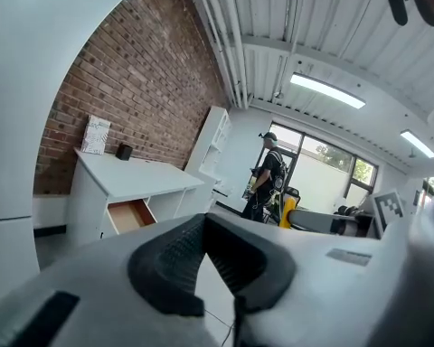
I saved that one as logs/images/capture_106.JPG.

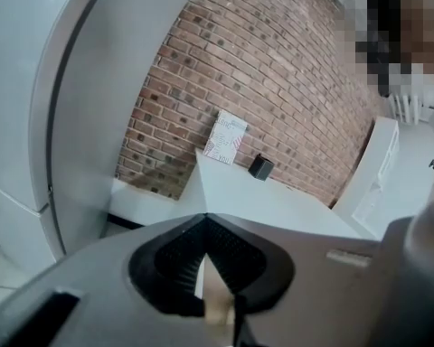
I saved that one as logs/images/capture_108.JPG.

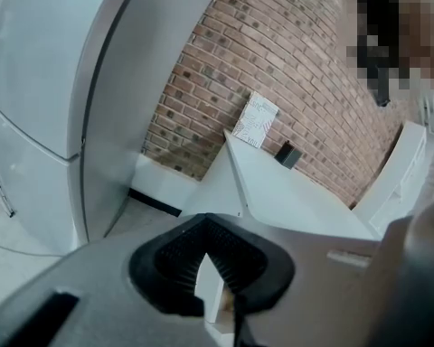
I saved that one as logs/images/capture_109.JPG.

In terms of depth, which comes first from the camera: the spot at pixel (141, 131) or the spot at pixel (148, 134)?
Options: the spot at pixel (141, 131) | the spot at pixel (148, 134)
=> the spot at pixel (141, 131)
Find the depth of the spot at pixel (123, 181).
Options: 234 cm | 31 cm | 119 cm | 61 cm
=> 61 cm
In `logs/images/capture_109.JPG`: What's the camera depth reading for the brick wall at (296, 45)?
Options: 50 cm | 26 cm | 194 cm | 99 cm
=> 50 cm
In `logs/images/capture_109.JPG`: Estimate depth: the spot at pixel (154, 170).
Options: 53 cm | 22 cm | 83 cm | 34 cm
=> 83 cm
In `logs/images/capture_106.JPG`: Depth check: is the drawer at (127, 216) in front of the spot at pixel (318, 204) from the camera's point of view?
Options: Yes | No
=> Yes
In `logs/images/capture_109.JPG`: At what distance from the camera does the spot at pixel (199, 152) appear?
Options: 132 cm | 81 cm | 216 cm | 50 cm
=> 81 cm
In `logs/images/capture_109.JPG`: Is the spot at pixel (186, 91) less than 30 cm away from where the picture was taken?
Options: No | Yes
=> No
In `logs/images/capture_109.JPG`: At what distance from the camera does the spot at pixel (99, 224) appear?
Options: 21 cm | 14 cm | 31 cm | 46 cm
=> 46 cm
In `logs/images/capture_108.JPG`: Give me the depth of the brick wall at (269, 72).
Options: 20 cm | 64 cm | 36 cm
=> 64 cm
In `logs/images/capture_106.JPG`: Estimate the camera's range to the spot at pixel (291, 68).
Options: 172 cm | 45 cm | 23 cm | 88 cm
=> 172 cm
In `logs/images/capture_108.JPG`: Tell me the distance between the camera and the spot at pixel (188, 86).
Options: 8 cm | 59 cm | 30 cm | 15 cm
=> 59 cm
